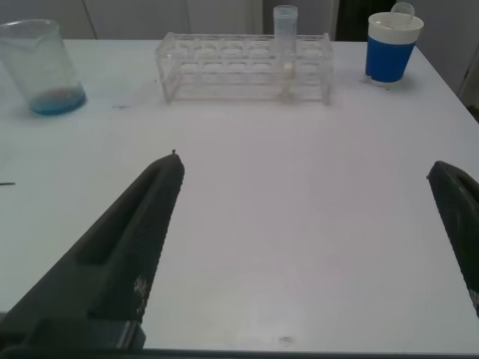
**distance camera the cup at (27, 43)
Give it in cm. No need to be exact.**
38 centimetres.

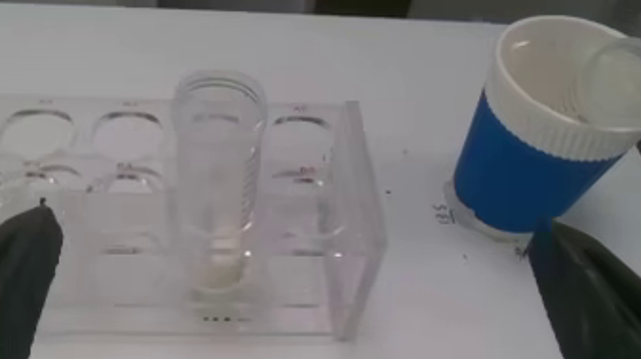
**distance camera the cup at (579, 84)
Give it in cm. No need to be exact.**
27 centimetres.

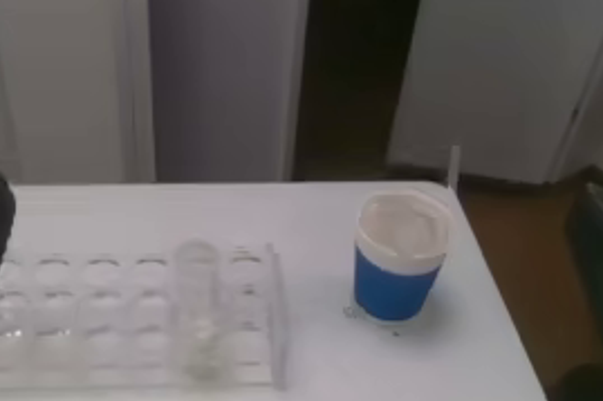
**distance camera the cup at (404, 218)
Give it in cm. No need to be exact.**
57 centimetres.

